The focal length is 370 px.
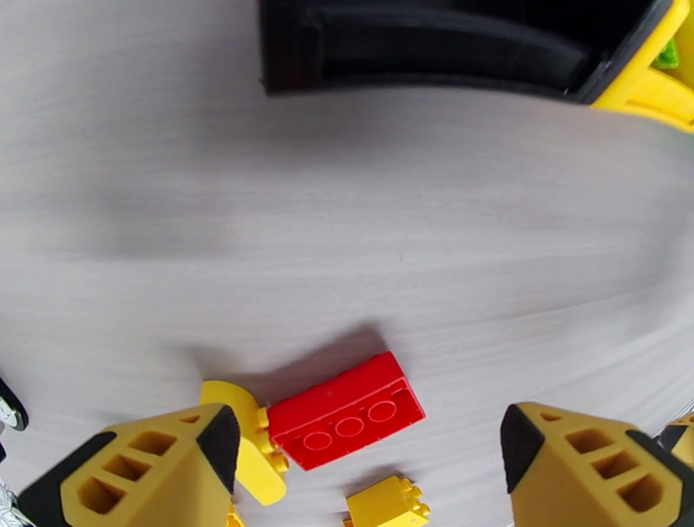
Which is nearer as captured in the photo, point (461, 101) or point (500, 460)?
point (461, 101)

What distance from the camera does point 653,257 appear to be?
201 millimetres

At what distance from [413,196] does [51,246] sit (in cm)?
15.3

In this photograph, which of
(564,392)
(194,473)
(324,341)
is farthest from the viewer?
(564,392)

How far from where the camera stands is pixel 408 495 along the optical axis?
0.615ft

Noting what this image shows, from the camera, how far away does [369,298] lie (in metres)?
0.150

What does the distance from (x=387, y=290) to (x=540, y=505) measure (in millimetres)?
105

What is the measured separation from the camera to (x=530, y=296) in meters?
0.173

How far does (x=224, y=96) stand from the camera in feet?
0.360

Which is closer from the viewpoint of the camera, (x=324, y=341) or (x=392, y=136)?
(x=392, y=136)

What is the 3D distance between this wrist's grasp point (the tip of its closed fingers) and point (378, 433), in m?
0.068

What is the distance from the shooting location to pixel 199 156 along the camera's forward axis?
0.115 metres

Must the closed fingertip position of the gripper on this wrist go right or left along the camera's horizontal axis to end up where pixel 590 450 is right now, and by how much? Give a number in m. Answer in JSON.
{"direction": "right", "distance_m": 0.055}

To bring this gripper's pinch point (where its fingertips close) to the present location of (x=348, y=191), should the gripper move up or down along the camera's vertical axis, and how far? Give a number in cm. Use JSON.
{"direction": "up", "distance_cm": 7.2}

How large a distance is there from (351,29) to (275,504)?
248mm

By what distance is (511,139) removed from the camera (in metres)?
0.141

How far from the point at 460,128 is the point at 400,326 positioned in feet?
0.287

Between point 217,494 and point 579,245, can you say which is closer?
point 217,494

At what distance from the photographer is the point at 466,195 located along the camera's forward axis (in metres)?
0.144

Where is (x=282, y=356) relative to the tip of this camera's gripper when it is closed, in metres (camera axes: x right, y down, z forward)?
(-0.035, -0.005, 0.059)

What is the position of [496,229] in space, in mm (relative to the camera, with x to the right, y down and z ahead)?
(61, -12, 154)

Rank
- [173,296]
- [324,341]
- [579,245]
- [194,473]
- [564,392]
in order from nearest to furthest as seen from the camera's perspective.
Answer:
1. [194,473]
2. [173,296]
3. [324,341]
4. [579,245]
5. [564,392]

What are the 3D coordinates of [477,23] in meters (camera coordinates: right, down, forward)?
(0.032, -0.062, 0.079)

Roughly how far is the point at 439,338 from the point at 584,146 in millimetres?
122

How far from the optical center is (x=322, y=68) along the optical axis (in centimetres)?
8.5

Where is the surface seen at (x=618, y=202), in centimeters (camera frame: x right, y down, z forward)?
(15.4, -3.1, 17.1)

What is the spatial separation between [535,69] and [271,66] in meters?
0.081
